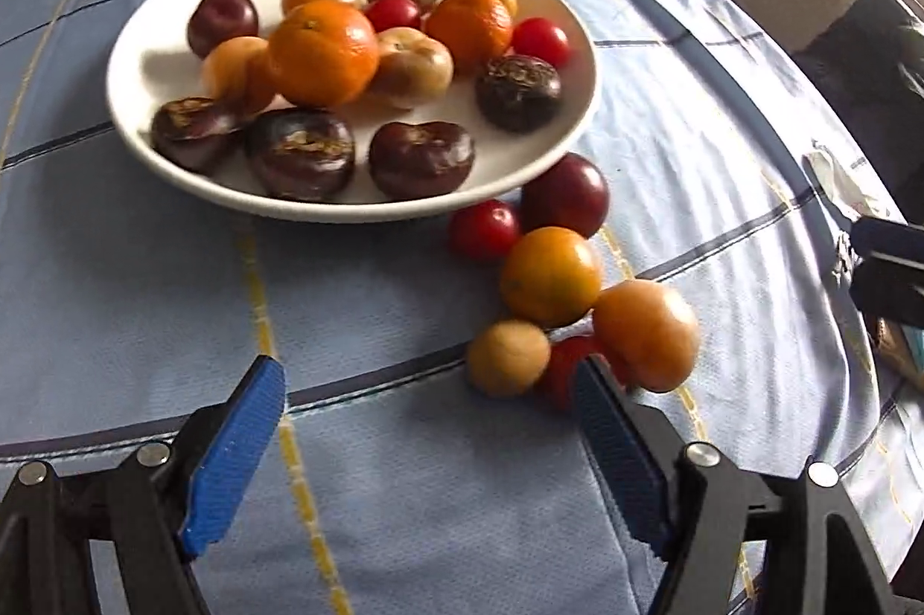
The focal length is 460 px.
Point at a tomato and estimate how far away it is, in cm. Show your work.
Pixel: (485, 230)
Edges: (450, 243), (518, 222)
Apparent span = sqrt((518 - 450)^2 + (243 - 222)^2) = 71 px
True span: about 2.8 cm
Distance = focal length * true span / apparent span = 460 * 2.8 / 71 = 18.1 cm
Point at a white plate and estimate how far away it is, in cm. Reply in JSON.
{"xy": [150, 69], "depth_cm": 19.4}
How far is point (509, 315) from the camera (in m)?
0.179
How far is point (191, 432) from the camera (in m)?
0.079
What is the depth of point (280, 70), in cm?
16.5
